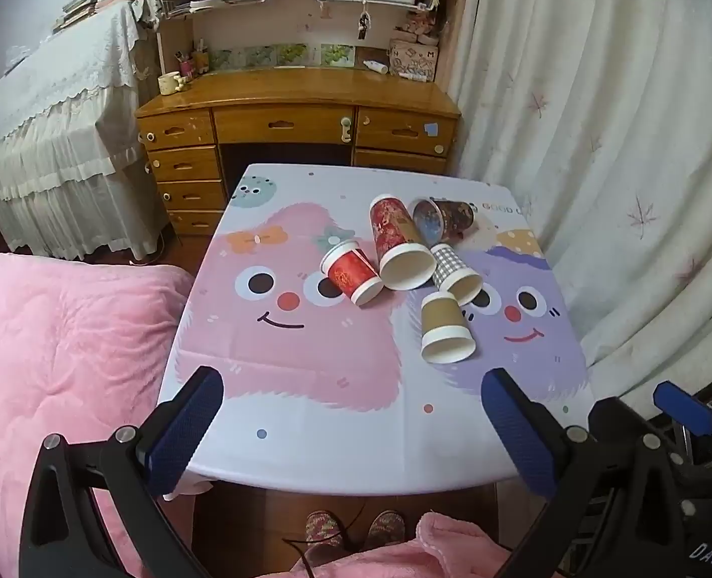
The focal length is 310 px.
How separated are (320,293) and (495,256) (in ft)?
1.331

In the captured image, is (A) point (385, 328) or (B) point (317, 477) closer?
(B) point (317, 477)

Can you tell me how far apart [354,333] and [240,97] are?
1.246m

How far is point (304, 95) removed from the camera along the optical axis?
116.5 cm

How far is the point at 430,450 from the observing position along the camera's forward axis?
0.400 metres

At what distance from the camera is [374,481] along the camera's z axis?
0.369 m

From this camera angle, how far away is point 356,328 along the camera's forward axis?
521 mm

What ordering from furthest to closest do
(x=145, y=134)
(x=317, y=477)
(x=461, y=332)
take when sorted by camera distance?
(x=145, y=134)
(x=461, y=332)
(x=317, y=477)

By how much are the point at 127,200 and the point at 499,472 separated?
1890 millimetres

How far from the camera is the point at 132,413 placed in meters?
0.521

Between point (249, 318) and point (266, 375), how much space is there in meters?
0.112

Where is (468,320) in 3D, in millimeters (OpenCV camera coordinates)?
(208, 59, 545)

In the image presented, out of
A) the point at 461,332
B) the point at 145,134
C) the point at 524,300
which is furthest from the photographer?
the point at 145,134

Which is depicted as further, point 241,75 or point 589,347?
point 241,75

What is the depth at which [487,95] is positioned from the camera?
885 millimetres

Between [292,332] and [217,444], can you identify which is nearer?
[217,444]

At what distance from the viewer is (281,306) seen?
1.759 ft

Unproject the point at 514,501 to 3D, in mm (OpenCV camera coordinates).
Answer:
(579, 785, 823)

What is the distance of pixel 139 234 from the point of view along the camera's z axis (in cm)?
148.3

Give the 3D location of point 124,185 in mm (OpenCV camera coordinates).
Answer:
(-1233, -540, 1235)

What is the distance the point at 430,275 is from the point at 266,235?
35.4cm

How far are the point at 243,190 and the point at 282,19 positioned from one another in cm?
150.4

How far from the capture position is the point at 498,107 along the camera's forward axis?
854 mm
